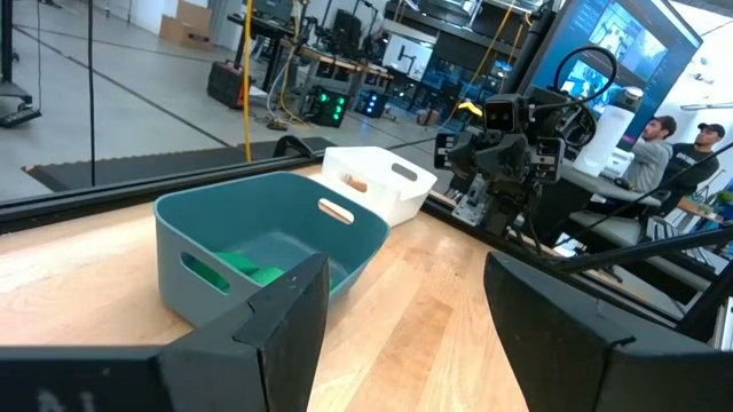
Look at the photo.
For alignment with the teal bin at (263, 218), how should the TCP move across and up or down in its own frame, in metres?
0.129 metres left, then 0.095 metres down
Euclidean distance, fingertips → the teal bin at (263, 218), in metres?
around 0.332 metres
